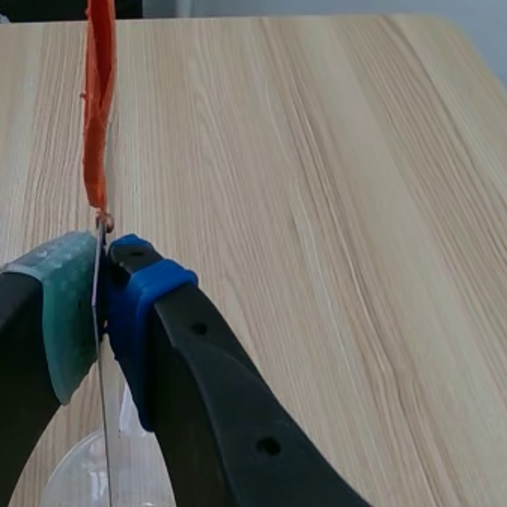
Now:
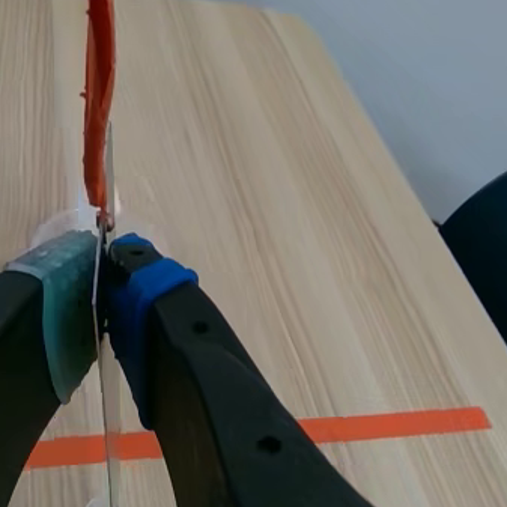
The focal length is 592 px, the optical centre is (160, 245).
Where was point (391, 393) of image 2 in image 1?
out of view
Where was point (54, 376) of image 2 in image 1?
on the gripper
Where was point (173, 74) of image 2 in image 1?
[272, 128]
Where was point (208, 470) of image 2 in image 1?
on the gripper
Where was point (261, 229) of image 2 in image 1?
[403, 370]
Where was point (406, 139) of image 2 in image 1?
out of view
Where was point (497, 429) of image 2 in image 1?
out of view
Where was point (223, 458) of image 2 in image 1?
on the gripper
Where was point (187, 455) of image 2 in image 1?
on the gripper
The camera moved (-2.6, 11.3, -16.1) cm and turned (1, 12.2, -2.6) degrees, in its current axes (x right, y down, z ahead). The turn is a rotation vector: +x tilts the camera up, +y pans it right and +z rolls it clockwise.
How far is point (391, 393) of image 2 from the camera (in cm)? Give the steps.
In image 1: out of view, so can't triangulate
Depth ≈ 48.7 cm
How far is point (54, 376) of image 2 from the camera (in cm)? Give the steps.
In image 1: it moves with the camera, so can't triangulate
Depth ≈ 10.7 cm
